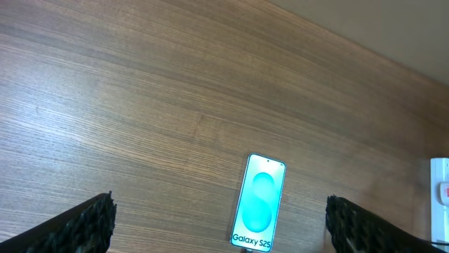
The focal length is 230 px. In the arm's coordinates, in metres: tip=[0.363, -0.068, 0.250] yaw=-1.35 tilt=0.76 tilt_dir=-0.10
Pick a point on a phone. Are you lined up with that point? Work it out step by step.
Phone: at (261, 192)
Where the gripper would land if it went straight down: (174, 191)
Offset right in the picture ≈ 0.141 m
Offset up in the picture ≈ -0.001 m
Picture right, in the arm's axes = (cos(yaw), sin(yaw)) = (cos(-1.35), sin(-1.35)) = (0.219, -0.976)
Picture up, in the arm's axes = (-sin(yaw), cos(yaw)) = (0.976, 0.219)
Move = offset right × picture right + offset up × picture up = 0.141 × (0.219, -0.976) + (-0.001) × (0.976, 0.219) = (0.030, -0.138) m
New position = tip + move = (0.363, -0.068) + (0.030, -0.138) = (0.393, -0.206) m
Distance to move = √(0.030² + (-0.138)²) = 0.141 m
Lined up (within 0.02 m)? 0.141 ≥ 0.02, so no
